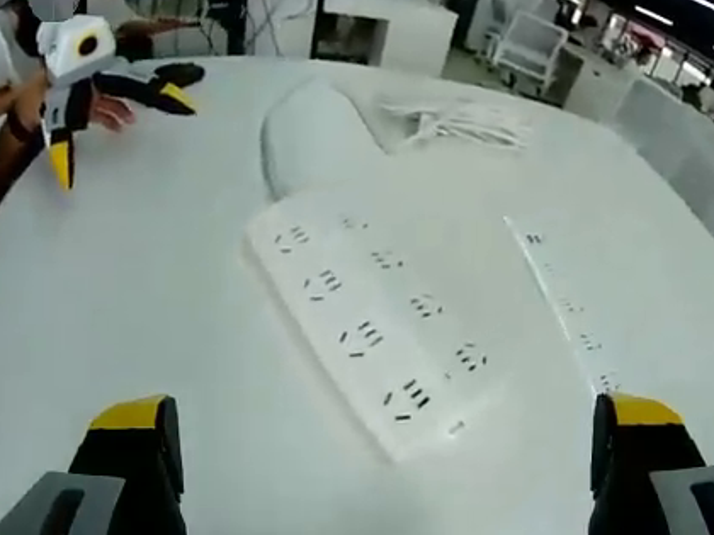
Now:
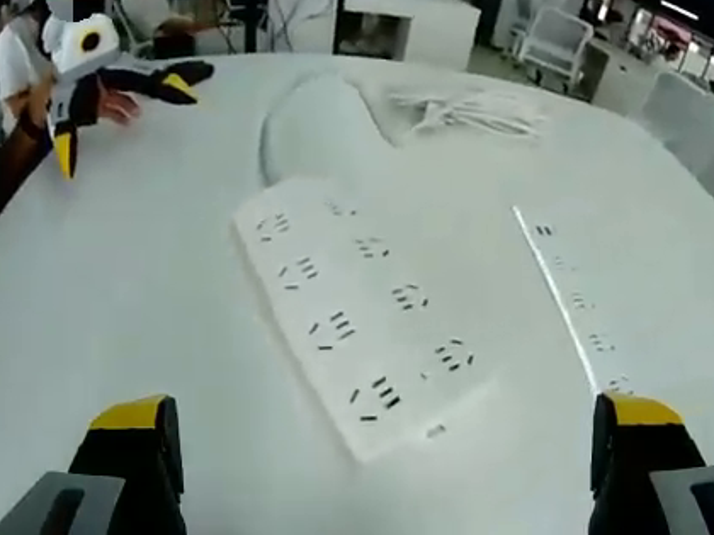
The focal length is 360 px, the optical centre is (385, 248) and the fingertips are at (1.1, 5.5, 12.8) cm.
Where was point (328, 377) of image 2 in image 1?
[360, 383]
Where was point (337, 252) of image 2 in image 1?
[356, 264]
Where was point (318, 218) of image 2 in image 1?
[335, 231]
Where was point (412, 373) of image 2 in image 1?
[438, 374]
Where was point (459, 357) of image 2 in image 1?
[475, 358]
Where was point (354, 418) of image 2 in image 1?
[389, 419]
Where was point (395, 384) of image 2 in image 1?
[423, 386]
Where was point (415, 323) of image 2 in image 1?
[434, 329]
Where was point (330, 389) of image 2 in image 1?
[363, 394]
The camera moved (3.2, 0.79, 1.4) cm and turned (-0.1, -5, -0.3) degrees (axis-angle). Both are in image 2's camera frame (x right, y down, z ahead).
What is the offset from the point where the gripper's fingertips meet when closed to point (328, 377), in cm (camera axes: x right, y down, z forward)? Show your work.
Same point in image 1: (360, 383)
Lens distortion: small
With the camera's turn undone = (360, 383) rotated by (0.1, 5, 0.3) degrees = (391, 382)
Disparity in x = 391 - 328 = 63 px
Pixels from centre = 391 - 385 = 6 px
Depth = (focal length * move right - pixels from centre * move ahead) / disparity = (360 * 3.2 - 6 * 1.4) / 63 = (1152 - 8.4) / 63 = 1143.6 / 63 = 18.2 cm
Right of the camera ≈ -3.0 cm
Down from the camera ≈ 6.9 cm
Offset = (right, down, depth) - fingertips = (-3.0, 6.9, 18.2) - (1.1, 5.5, 12.8) = (-4.1, 1.4, 5.4) cm
Would closing now pinch that exact spot? no
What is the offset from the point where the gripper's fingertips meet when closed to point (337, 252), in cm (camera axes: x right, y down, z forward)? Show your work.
Same point in image 1: (356, 264)
Lens distortion: small
With the camera's turn undone = (356, 264) rotated by (0.1, 5, 0.3) degrees = (387, 263)
Disparity in x = 387 - 337 = 50 px
Pixels from centre = 387 - 385 = 2 px
Depth = (focal length * move right - pixels from centre * move ahead) / disparity = (360 * 3.2 - 2 * 1.4) / 50 = (1152 - 2.8) / 50 = 1149.2 / 50 = 23.0 cm
Right of the camera = (x - centre x) * depth / focal length = (337 - 385) * 23.0 / 360 = -3.1 cm
Down from the camera = (y - centre y) * depth / focal length = (252 - 248) * 23.0 / 360 = 0.3 cm
Offset = (right, down, depth) - fingertips = (-3.1, 0.3, 23.0) - (1.1, 5.5, 12.8) = (-4.2, -5.2, 10.2) cm
Would closing now pinch that exact spot? no
